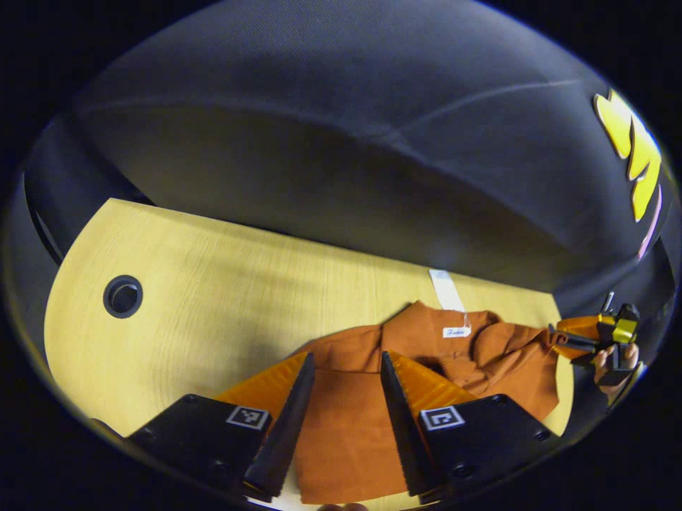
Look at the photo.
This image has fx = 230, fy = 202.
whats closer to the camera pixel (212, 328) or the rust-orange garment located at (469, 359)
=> Pixel (212, 328) is nearer.
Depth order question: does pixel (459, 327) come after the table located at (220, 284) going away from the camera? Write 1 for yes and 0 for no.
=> 1
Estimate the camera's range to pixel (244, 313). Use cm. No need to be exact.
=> The camera is 20 centimeters from pixel (244, 313).
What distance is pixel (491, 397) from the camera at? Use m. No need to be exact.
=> Somewhere near 0.06 meters.
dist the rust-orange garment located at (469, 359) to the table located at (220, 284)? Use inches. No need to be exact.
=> Close to 12 inches.
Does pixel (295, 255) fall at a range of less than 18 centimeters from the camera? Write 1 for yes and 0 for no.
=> 0
